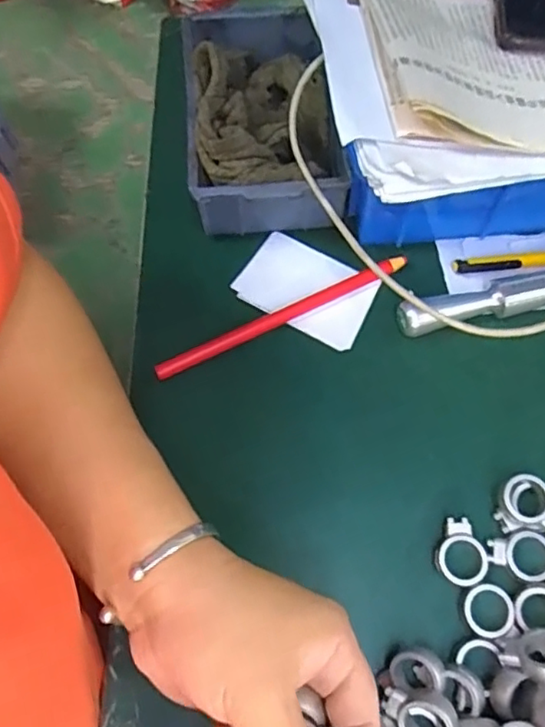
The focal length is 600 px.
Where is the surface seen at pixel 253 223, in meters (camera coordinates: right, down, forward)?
(-0.011, -0.089, 0.382)

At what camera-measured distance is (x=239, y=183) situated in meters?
0.34

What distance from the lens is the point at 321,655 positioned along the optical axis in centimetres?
23.0

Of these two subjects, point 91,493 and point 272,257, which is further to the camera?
point 272,257

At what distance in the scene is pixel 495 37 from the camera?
31.2 centimetres

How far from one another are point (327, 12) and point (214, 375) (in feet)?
0.70

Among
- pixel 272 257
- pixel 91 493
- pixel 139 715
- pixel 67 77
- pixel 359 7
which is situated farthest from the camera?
pixel 67 77

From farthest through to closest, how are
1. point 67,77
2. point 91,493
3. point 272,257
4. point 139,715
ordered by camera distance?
point 67,77 > point 272,257 > point 139,715 > point 91,493

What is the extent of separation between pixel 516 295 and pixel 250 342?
163 millimetres

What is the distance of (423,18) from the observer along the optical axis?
30.7cm

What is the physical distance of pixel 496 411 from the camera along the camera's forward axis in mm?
344

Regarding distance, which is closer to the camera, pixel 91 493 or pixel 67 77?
pixel 91 493

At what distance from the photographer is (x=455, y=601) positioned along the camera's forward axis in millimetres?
308

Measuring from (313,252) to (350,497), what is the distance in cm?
15.9

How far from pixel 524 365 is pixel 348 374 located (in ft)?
0.35

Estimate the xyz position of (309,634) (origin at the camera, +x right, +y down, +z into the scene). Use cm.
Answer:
(1.5, 10.5, 23.1)

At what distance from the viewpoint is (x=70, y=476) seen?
25.7 cm

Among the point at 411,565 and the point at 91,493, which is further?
the point at 411,565

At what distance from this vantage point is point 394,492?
325 mm

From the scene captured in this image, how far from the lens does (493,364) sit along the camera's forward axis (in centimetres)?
35.3

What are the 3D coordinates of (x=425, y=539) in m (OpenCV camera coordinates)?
(0.083, 0.095, 0.318)

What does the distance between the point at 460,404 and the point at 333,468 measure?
0.08 metres

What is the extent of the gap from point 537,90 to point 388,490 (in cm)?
22.2
